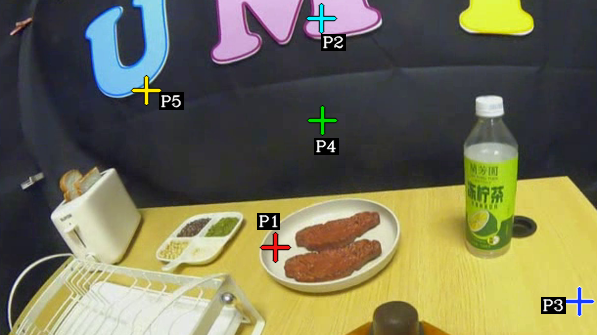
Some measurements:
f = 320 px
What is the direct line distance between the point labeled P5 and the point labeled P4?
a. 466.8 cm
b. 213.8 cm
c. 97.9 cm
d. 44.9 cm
d. 44.9 cm
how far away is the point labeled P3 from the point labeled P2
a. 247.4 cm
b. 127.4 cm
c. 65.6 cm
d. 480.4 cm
c. 65.6 cm
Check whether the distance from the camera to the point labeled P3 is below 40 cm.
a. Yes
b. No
a. Yes
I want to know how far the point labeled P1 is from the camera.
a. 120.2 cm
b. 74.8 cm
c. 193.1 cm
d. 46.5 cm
d. 46.5 cm
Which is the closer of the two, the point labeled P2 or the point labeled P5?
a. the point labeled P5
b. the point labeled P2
b. the point labeled P2
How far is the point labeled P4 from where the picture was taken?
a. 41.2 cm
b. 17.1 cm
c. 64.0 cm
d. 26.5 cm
c. 64.0 cm
